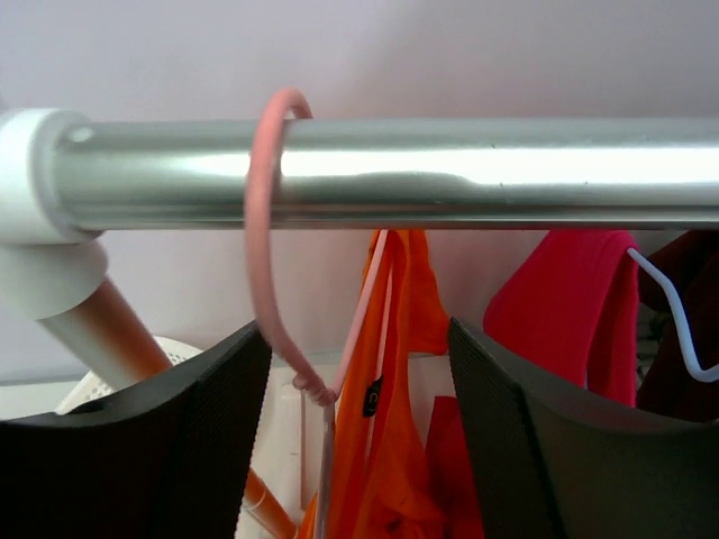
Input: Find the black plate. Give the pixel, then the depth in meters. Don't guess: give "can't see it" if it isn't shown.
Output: can't see it
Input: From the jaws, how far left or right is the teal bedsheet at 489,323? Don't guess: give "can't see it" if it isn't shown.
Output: can't see it
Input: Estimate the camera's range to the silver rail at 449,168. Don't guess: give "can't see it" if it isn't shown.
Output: Around 0.071 metres.
